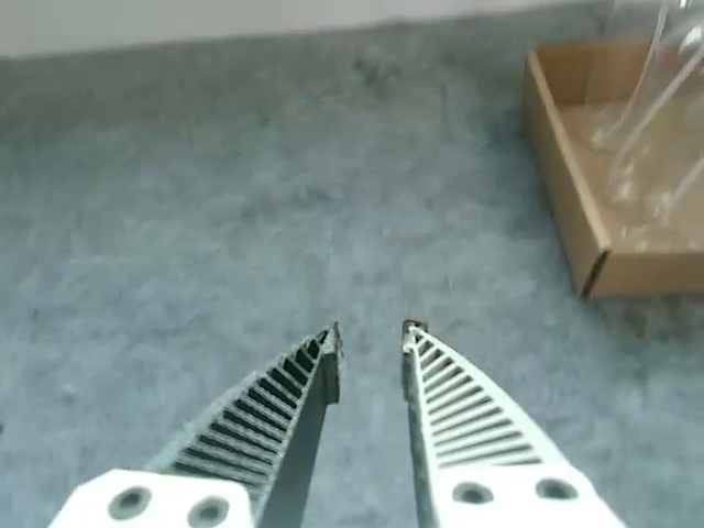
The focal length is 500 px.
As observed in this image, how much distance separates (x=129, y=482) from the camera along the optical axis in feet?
0.249

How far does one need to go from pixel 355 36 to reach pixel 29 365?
0.327m

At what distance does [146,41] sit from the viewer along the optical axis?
444 millimetres

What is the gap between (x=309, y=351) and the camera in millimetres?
127

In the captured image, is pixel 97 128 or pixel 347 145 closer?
pixel 347 145

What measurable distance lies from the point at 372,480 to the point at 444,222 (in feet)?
0.461

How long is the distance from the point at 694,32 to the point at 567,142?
6.6 cm

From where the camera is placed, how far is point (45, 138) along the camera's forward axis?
37.9cm

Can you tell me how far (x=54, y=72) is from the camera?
0.438m

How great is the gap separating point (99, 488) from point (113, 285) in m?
0.232

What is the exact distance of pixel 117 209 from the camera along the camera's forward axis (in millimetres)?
321

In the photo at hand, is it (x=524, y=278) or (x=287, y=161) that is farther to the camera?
(x=287, y=161)

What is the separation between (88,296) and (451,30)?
0.323m

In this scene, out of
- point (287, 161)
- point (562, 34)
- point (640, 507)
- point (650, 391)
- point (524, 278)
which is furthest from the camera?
point (562, 34)

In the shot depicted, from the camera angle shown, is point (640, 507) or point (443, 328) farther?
point (443, 328)

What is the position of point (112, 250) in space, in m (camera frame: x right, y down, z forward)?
(-0.143, -0.007, 0.300)

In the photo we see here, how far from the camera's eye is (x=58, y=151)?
0.367 meters

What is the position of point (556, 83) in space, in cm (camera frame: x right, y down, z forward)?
(12.9, -11.3, 31.4)

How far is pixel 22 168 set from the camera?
0.360 metres

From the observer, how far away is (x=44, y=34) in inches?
17.51

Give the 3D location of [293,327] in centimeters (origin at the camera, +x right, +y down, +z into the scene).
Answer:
(-2.9, 3.3, 25.1)

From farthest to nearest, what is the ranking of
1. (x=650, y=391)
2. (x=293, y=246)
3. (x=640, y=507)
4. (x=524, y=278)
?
(x=293, y=246) → (x=524, y=278) → (x=650, y=391) → (x=640, y=507)

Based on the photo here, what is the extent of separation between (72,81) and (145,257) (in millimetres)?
231
